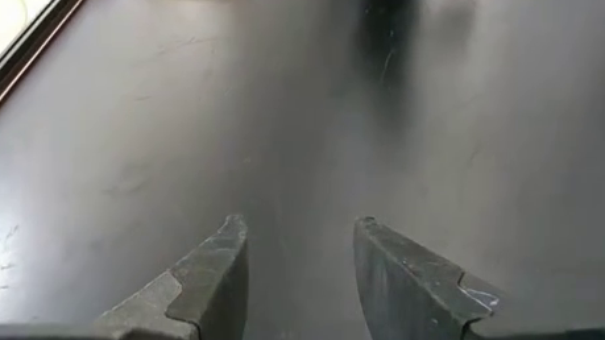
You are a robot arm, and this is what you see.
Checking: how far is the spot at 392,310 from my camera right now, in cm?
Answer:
Roughly 8.3 cm
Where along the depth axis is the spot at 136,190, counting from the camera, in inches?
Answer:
Roughly 13.0 in
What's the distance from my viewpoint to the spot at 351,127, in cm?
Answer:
Roughly 34.0 cm
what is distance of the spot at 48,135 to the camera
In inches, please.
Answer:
Roughly 15.0 in
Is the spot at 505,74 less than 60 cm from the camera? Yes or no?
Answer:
Yes
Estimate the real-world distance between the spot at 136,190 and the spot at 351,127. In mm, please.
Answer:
Roughly 178 mm
